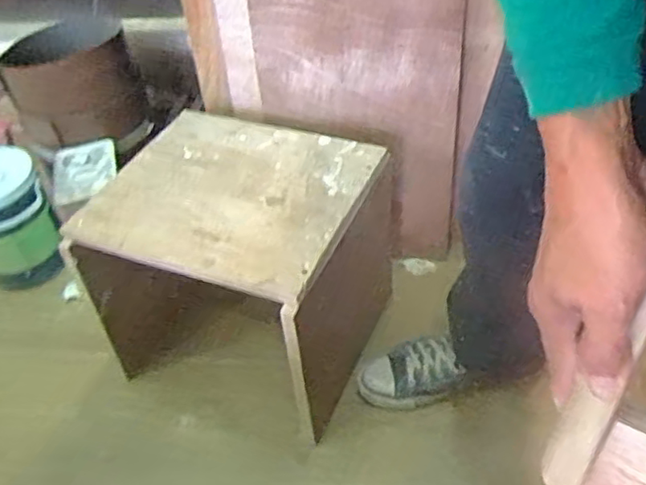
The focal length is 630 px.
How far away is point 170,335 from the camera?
104.2 centimetres

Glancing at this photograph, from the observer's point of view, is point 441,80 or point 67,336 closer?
point 441,80

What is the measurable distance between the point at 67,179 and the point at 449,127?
2.154 ft

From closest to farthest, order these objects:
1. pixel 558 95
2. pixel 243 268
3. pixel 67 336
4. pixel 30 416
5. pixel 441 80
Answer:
pixel 558 95
pixel 243 268
pixel 441 80
pixel 30 416
pixel 67 336

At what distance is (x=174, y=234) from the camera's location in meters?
0.814

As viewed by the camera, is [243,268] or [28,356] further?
[28,356]

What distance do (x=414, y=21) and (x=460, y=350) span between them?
48.1cm

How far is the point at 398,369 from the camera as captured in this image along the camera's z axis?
99.0 centimetres

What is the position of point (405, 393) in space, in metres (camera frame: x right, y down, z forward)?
(0.125, 0.228, 0.959)

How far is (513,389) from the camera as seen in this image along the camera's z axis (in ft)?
3.107

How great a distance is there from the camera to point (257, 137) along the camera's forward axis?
96.5 cm

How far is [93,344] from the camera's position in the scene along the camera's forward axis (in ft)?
3.881

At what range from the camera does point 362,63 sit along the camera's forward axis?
967 mm

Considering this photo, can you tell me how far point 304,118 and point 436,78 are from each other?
0.229m

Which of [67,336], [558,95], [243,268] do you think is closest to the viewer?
[558,95]

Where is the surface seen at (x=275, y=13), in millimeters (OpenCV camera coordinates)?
(-71, -339, 935)

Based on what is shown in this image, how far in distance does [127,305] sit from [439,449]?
0.514 m

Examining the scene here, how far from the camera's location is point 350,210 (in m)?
0.843

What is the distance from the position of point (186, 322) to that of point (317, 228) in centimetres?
36.0

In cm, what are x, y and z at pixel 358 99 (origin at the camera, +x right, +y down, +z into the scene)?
(5.7, -22.6, 100.5)

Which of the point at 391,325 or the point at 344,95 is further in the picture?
the point at 391,325

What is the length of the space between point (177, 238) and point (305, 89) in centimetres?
35.2

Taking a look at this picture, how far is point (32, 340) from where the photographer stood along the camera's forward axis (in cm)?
115.7
